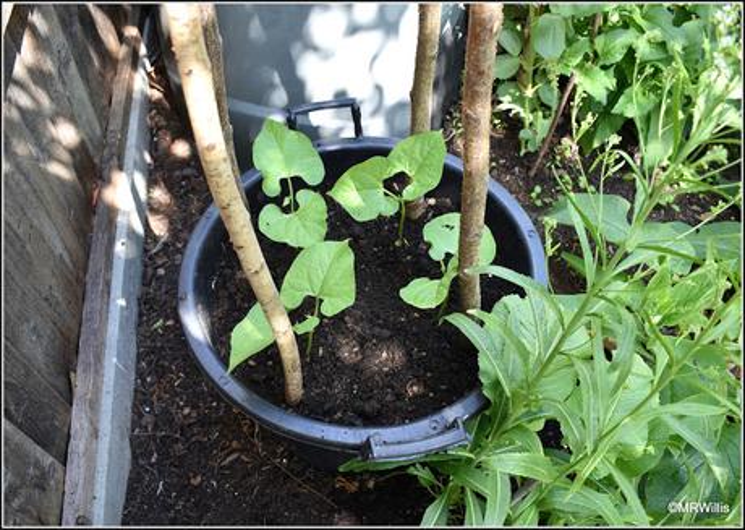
[request] quick check: the wooden plank edge at column 122, row 315 or the planter rim closer to cam?
[reply] The planter rim is nearer.
[request] What's the planter rim's width, in m?
[reply] Looks like 0.42m.
[request] Edge to edge, how wide is the wooden plank edge at column 122, row 315, in m?
[reply] 0.03m
[request] Grasp planning: width of the black plastic tub planter, in m?
[reply] The black plastic tub planter: about 0.42m.
[request] Tell me if the green leafy plant at column 290, row 166 would slide into a 0.05m opening without touching the sides. (Y/N)
[reply] N
